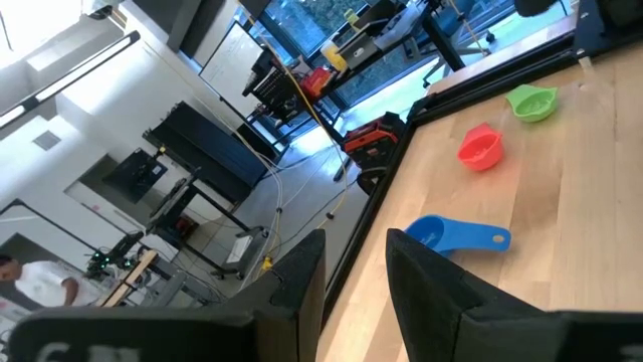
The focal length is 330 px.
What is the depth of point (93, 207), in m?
3.957
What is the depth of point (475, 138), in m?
0.480
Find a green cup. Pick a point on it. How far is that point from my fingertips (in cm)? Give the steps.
Where the fingertips would meet: at (354, 241), depth ~ 11.0 cm
Green cup: at (531, 103), depth ~ 46.3 cm
Forward = object depth - fingertip depth = 46.3 - 11.0 = 35.3 cm
Right of the fingertips ~ 28.9 cm
Down from the fingertips ~ -13.6 cm
Distance = sqrt(forward**2 + right**2 + down**2) = sqrt(35.3**2 + 28.9**2 + (-13.6)**2) = 47.6 cm
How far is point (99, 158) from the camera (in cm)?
407.3
